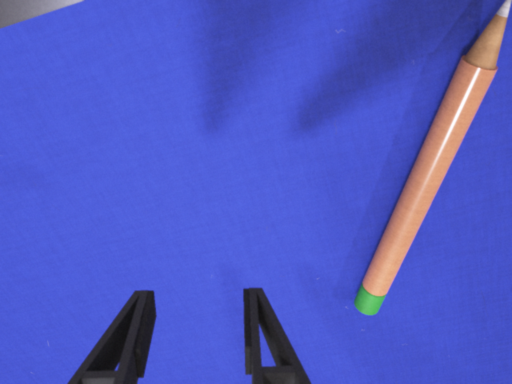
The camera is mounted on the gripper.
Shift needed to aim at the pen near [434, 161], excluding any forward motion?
Right 0.074 metres and up 0.019 metres.
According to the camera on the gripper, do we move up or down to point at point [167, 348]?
Down.
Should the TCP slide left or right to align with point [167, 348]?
Left.
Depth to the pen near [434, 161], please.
0.164 metres.
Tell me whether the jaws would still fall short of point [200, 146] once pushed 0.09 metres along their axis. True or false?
False.
